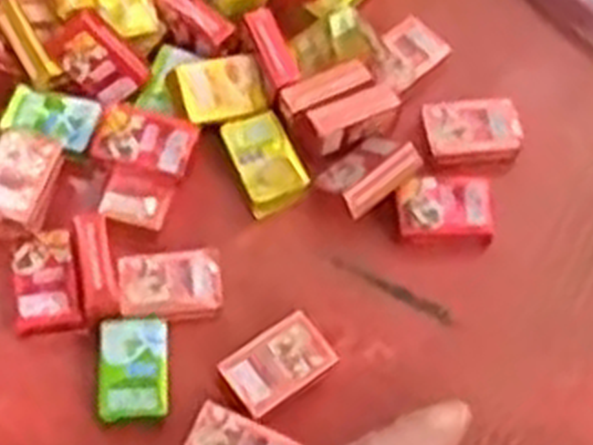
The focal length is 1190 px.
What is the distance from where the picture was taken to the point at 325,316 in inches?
11.93

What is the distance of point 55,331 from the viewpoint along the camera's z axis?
294 millimetres

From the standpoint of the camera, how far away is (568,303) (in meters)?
0.31

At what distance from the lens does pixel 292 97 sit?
31.3cm

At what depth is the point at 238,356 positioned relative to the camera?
0.955 ft

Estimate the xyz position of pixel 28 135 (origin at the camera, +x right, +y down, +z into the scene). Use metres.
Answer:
(-0.070, -0.023, 0.306)

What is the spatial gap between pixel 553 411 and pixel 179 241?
0.10m

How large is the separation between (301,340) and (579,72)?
118 millimetres

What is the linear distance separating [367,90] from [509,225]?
5.2cm

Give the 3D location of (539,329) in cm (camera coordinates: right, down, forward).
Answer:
(6.2, 2.7, 30.8)

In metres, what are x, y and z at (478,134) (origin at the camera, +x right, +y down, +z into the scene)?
(0.049, -0.024, 0.322)

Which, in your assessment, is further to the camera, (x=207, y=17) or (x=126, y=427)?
(x=207, y=17)

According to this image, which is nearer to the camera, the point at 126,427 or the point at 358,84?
the point at 126,427

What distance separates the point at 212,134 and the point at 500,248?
3.24 inches

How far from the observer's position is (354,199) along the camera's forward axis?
305 mm

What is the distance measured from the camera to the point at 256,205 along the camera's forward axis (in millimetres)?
311

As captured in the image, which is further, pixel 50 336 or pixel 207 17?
pixel 207 17

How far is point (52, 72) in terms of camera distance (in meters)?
0.32

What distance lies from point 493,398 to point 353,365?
3.6 centimetres

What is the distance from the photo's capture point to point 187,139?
12.07 inches
